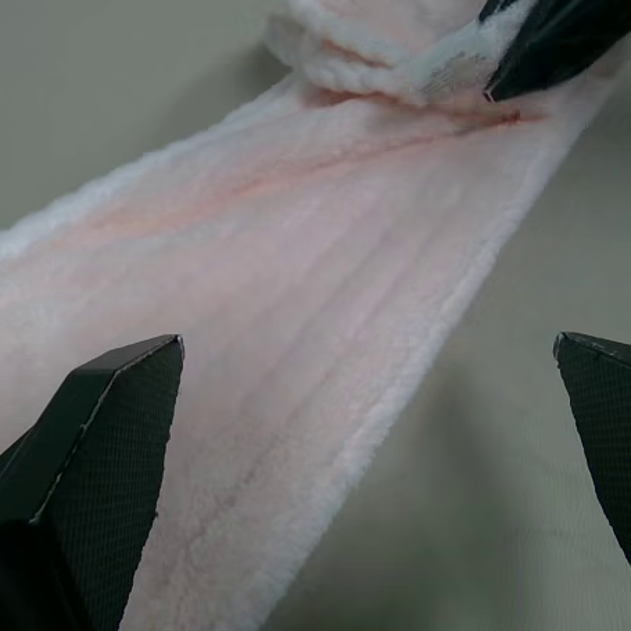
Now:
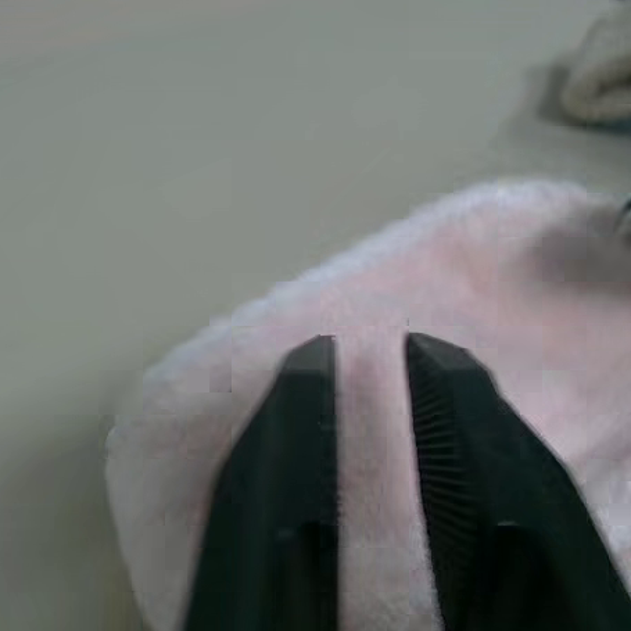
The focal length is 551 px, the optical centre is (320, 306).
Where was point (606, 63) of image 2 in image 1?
out of view
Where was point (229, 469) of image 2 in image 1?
on the gripper
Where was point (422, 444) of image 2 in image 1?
on the gripper
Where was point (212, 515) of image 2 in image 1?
on the gripper
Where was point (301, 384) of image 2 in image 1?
on the gripper
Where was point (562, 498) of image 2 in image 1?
on the gripper
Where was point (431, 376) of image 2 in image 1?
on the gripper
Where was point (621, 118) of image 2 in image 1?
out of view
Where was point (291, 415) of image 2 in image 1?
on the gripper
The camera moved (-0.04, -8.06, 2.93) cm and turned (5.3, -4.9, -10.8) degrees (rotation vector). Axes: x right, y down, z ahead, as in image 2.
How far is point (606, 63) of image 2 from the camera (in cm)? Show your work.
Same point in image 1: out of view, so can't triangulate
Depth ~ 31.9 cm
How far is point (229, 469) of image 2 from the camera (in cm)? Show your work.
Same point in image 1: it moves with the camera, so can't triangulate
Depth ~ 6.7 cm
